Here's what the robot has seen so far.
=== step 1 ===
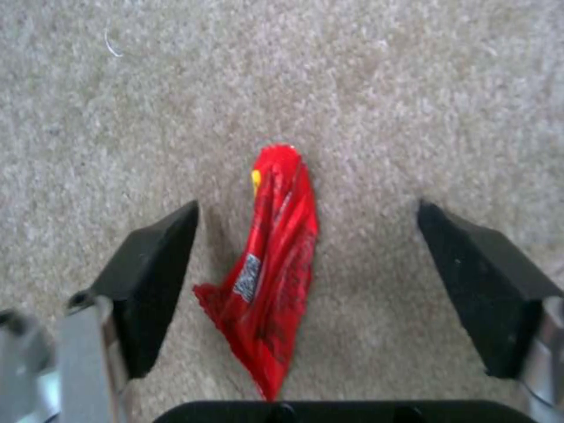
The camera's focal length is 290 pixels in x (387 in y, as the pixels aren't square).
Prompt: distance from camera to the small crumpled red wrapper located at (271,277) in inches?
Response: 4.9

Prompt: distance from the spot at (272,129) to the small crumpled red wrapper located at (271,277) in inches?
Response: 2.1

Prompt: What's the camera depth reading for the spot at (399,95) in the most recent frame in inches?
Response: 5.3

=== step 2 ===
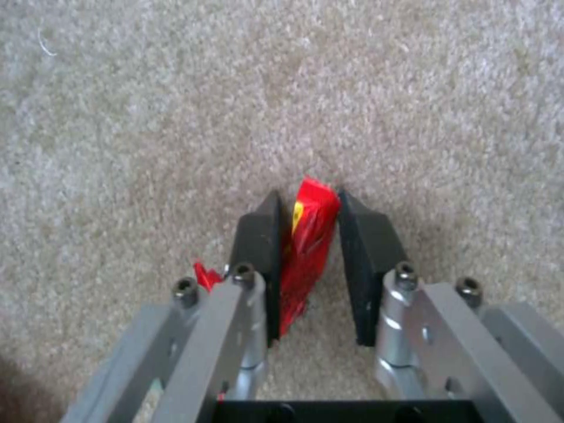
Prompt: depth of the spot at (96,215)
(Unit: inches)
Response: 6.0

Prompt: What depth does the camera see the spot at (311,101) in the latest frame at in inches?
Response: 5.6

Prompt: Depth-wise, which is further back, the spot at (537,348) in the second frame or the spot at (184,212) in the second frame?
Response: spot at (184,212) in the second frame

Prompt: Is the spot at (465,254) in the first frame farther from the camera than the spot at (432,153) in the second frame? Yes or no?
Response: No.

